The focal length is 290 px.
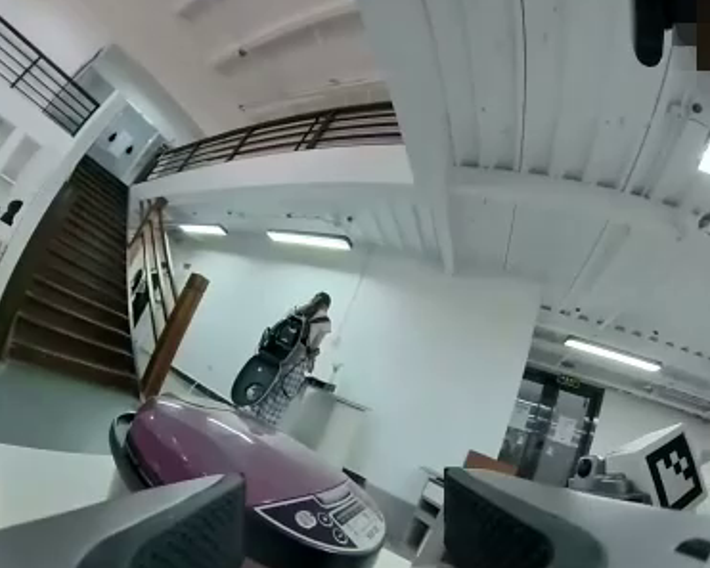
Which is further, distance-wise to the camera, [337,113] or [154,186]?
[154,186]

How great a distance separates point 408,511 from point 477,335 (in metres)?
1.815

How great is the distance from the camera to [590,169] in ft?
5.181

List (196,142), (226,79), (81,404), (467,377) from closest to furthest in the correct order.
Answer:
1. (81,404)
2. (467,377)
3. (196,142)
4. (226,79)

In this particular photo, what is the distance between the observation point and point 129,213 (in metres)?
4.243

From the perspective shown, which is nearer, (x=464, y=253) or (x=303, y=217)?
(x=464, y=253)

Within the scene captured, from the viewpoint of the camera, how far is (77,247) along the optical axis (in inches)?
104.01

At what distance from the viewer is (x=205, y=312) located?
4197 mm

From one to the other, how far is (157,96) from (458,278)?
7231 millimetres

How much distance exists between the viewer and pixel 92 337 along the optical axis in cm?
210.6

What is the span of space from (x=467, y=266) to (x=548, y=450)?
3.704 metres

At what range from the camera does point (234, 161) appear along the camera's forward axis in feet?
10.896

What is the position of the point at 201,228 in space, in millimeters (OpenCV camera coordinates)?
(-2322, -905, 4142)

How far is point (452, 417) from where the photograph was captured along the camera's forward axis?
243.4cm

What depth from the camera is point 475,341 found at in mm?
2708

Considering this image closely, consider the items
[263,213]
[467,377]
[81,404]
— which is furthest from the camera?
[263,213]

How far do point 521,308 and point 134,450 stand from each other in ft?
10.285

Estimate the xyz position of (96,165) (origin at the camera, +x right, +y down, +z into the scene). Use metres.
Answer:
(-4.723, -2.412, 4.209)

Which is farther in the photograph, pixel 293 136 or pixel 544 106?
pixel 293 136

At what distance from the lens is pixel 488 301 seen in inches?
112.27

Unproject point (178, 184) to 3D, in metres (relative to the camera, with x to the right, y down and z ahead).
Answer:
(-2.498, -1.508, 3.759)

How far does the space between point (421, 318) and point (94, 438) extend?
9.582ft

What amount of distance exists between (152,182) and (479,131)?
16.541 ft
